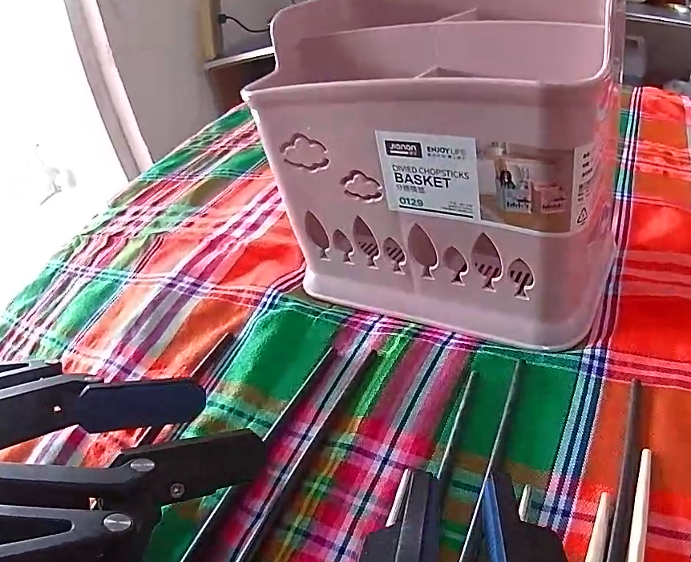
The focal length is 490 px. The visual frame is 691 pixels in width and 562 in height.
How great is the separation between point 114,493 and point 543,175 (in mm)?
157

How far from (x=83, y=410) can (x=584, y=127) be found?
199mm

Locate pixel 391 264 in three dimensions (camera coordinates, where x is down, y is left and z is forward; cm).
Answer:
(-0.7, -2.0, 21.8)

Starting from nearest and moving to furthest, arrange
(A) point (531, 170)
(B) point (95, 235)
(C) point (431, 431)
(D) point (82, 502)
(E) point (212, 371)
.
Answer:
(D) point (82, 502) → (A) point (531, 170) → (C) point (431, 431) → (E) point (212, 371) → (B) point (95, 235)

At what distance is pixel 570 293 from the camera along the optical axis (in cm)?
17.9

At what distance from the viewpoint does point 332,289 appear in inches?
9.78

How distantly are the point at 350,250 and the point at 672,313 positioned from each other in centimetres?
15.0

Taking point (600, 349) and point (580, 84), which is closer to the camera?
point (580, 84)

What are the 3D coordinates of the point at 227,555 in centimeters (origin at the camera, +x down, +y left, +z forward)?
(9.4, 4.7, 15.3)

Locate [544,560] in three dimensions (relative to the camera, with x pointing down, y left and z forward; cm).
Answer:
(5.2, -3.6, 7.5)

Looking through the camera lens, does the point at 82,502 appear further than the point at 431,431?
No

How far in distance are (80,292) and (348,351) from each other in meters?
0.25

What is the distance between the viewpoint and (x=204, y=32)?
4.410 ft

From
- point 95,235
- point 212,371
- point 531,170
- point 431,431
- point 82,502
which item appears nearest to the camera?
point 82,502

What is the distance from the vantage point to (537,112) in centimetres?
13.5

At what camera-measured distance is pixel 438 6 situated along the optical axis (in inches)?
8.64

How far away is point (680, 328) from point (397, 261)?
12.7 centimetres

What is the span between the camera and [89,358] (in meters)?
0.27

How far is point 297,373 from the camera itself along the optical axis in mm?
214

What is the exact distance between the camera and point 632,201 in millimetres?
254

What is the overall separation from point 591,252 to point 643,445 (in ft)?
0.26

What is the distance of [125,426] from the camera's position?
6.96 inches
